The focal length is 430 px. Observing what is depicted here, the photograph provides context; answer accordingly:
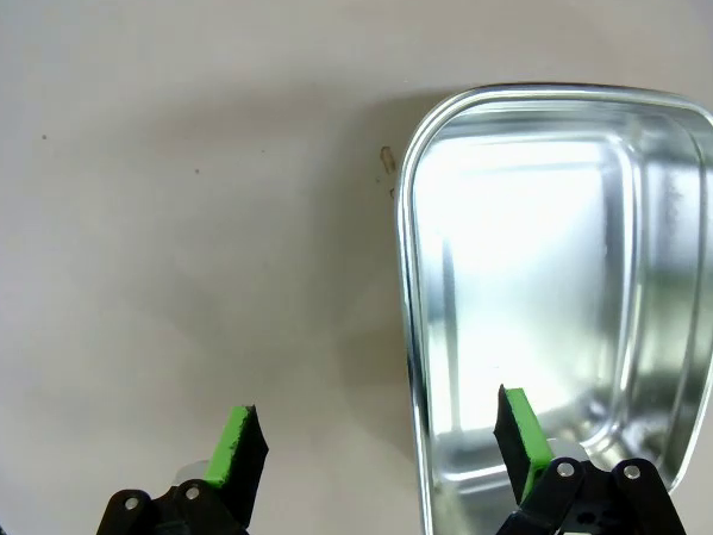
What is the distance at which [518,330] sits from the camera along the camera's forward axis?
17.9 centimetres

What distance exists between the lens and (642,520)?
0.229 ft

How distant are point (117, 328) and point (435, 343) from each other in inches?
5.43

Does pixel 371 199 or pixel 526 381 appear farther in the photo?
pixel 526 381

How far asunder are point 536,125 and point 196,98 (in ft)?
0.43

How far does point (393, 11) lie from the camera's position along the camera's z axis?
14.4 centimetres

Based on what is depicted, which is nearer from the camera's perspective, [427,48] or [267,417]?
[427,48]

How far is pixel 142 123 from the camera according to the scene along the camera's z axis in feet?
0.49

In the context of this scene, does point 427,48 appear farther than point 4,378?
No

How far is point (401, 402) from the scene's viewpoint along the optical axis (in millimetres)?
184

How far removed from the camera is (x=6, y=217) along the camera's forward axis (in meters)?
0.15

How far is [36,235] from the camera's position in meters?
0.15

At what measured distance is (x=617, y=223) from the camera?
16.9cm

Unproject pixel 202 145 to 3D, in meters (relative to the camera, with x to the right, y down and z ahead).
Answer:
(-0.058, -0.046, 0.152)

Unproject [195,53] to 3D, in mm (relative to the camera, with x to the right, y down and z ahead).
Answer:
(-61, -82, 143)

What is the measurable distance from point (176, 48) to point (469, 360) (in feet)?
0.58

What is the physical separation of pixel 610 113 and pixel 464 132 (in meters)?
0.06

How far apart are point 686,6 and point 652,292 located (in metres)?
0.15

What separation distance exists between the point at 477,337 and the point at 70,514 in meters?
0.26

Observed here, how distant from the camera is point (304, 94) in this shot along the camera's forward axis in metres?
0.15

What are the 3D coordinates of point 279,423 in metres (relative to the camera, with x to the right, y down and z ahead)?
(-0.035, 0.070, 0.183)
